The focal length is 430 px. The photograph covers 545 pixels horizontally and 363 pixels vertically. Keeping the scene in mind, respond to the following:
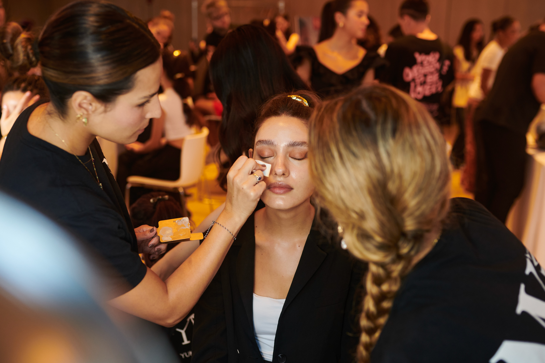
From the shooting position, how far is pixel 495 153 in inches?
115

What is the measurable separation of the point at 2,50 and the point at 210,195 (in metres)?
2.55

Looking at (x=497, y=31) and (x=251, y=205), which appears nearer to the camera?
(x=251, y=205)

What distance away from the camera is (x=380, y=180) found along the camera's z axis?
730 millimetres

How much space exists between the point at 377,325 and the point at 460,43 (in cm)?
607

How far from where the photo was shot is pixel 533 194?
2695mm

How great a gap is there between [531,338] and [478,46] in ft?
21.1

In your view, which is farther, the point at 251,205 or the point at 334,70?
the point at 334,70

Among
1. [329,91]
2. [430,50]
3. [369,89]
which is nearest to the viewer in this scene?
[369,89]

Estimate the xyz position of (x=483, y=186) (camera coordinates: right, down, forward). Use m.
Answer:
(1.53, 0.04, 3.13)

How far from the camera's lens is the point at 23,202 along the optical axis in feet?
2.92

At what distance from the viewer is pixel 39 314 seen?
3.15ft

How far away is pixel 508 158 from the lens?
284 centimetres

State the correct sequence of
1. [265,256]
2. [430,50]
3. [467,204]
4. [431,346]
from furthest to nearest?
[430,50], [265,256], [467,204], [431,346]

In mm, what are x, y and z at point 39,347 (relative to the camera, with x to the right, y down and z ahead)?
(-535, 382, 992)

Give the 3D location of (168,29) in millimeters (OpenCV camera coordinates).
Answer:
(-1036, -1520, 4312)

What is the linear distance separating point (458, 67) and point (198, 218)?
4.01m

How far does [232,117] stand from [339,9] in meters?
1.42

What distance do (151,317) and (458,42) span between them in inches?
249

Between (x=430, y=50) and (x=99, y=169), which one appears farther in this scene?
(x=430, y=50)

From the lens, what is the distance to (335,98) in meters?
0.87

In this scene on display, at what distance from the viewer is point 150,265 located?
170cm

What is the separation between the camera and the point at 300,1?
824cm
